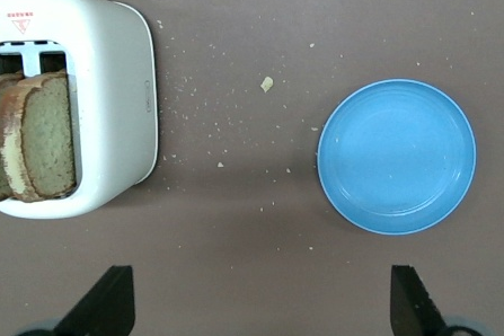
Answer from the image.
If you stood in front of the camera looking at it, would the blue plate seen at (x=396, y=149) be on your right?
[1] no
[2] yes

1

Would the centre of the photo get closer to the toaster if the toaster were nudged slightly leftward?
[1] yes
[2] no

2

